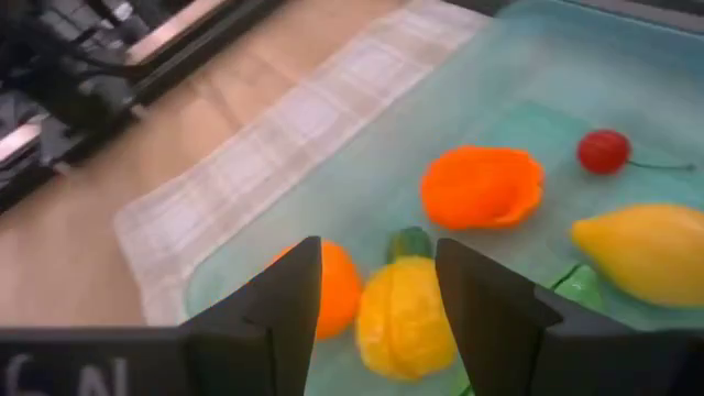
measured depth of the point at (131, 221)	0.308 m
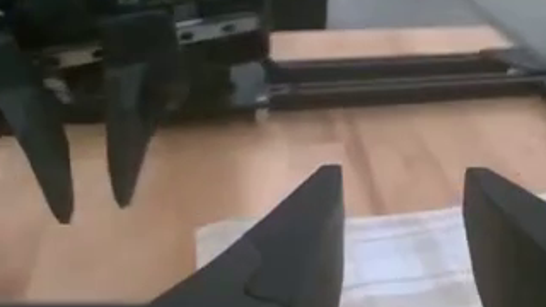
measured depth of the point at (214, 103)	0.524 m
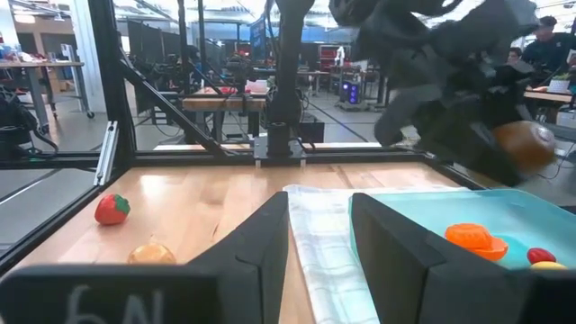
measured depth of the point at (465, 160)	0.248 m
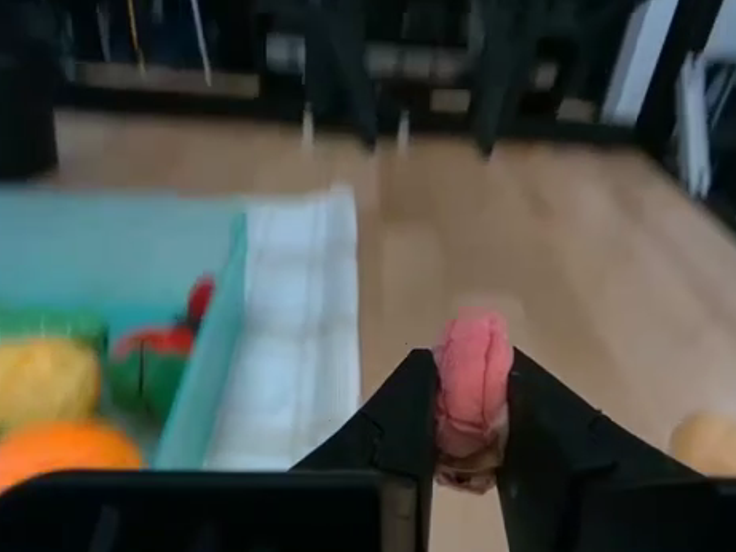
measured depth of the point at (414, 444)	0.065 m
